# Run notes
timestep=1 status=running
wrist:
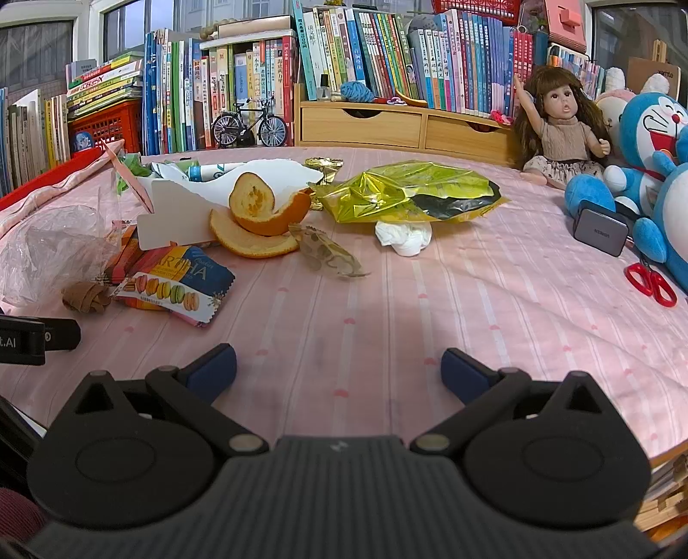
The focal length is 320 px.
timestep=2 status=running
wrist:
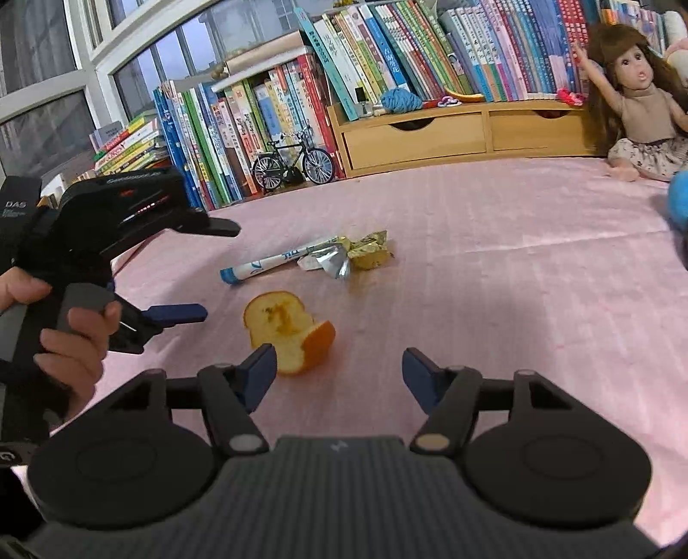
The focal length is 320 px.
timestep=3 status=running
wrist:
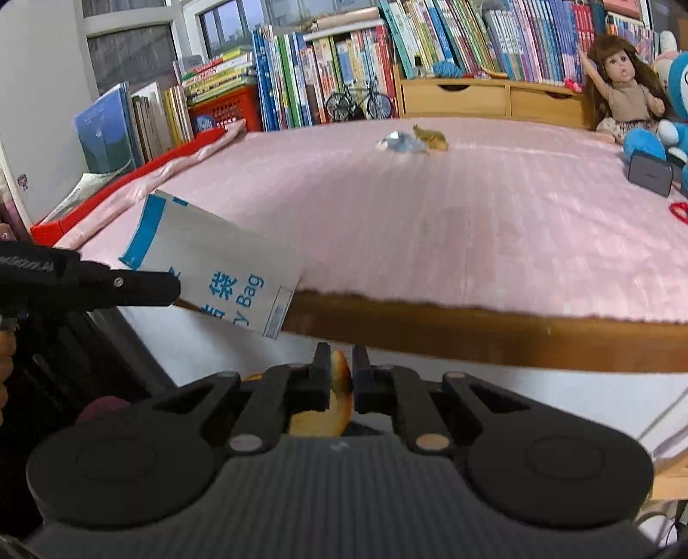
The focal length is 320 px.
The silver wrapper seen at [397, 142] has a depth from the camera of 16.1 in.
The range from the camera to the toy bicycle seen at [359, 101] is 27.7 in.
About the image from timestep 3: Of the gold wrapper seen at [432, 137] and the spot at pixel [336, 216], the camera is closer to the spot at pixel [336, 216].
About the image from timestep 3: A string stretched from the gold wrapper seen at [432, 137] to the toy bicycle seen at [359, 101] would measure 16.1 in.
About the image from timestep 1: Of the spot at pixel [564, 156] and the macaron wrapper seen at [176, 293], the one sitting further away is the spot at pixel [564, 156].
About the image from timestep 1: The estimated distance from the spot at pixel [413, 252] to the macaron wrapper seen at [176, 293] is 6.6 in.
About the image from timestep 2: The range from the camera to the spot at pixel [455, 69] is 17.8 in.
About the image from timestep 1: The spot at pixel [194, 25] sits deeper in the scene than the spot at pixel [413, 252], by 17.5 in.
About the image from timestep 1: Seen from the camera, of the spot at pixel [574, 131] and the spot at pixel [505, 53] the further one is the spot at pixel [505, 53].
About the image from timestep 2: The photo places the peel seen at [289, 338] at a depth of 7.8 in.
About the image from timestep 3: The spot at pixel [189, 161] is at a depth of 23.9 in.
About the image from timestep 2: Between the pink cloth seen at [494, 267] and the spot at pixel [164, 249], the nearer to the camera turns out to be the pink cloth seen at [494, 267].
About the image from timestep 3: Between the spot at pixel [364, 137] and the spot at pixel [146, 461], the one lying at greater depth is the spot at pixel [364, 137].
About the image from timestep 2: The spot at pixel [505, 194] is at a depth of 13.0 in.
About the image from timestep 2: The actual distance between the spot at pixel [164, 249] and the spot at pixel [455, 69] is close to 23.5 in.
